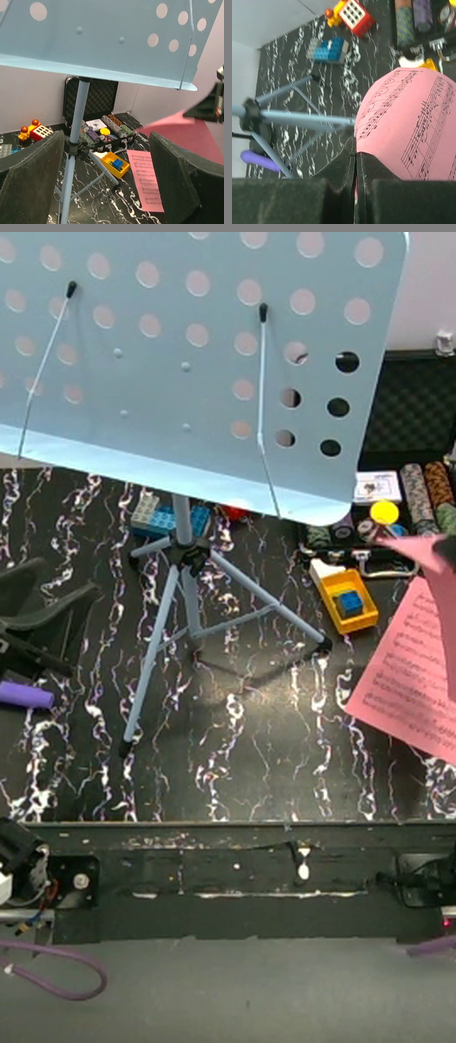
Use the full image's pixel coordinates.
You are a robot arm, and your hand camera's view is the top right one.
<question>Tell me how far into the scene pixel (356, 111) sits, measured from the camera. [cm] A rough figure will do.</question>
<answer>57 cm</answer>
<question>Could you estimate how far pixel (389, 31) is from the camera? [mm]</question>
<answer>552 mm</answer>
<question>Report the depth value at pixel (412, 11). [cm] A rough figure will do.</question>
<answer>48 cm</answer>
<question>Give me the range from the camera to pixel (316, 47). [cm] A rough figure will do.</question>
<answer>67 cm</answer>
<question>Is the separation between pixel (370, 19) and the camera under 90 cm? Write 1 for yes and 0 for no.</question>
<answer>1</answer>
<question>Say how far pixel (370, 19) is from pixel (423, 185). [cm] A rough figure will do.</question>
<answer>60 cm</answer>
